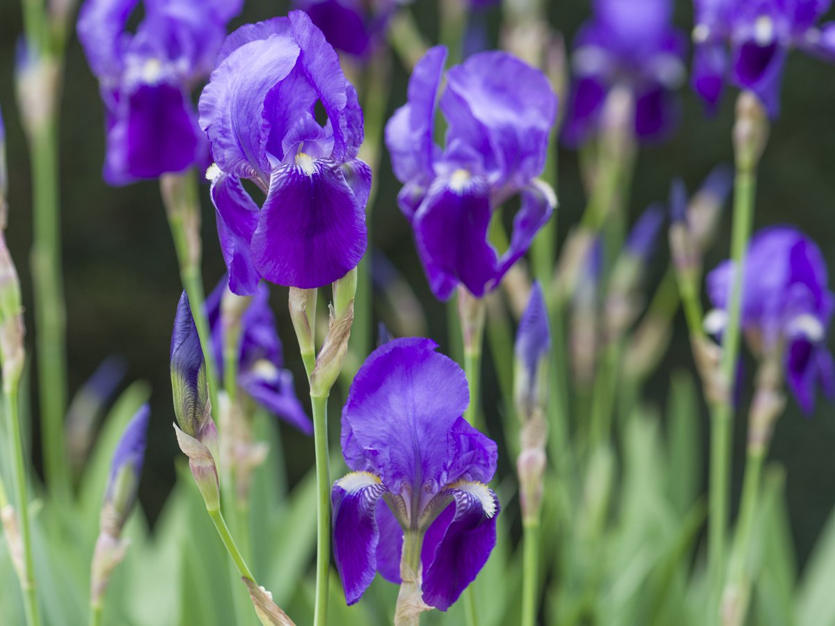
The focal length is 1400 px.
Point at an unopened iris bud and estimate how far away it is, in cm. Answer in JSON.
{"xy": [118, 502], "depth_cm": 69.5}
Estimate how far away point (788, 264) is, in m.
0.95
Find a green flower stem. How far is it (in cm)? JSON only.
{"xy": [727, 378], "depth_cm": 87.5}
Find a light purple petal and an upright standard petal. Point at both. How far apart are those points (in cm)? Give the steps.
Light purple petal: at (246, 96), depth: about 56.6 cm
Upright standard petal: at (405, 416), depth: about 58.5 cm
Gap across the image: about 14.6 cm
Depth gap = 58.5 - 56.6 = 1.9 cm
Total distance = sqrt(gap across the image^2 + depth gap^2) = sqrt(14.6^2 + 1.9^2) = 14.7 cm
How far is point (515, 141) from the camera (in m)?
0.73
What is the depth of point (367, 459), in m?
0.60
